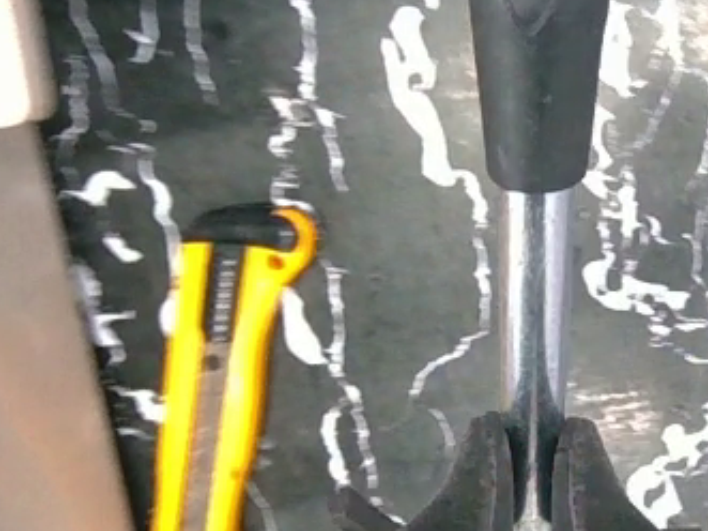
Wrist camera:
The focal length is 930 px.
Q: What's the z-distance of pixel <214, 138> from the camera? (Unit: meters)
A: Roughly 0.307 m
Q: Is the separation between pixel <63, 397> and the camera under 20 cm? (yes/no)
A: No
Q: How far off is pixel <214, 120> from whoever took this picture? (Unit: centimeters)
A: Roughly 30.5 cm
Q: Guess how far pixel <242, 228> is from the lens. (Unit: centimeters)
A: Roughly 29.2 cm
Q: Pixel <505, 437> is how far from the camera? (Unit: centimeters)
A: Roughly 12.6 cm
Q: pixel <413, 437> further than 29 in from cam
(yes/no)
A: No
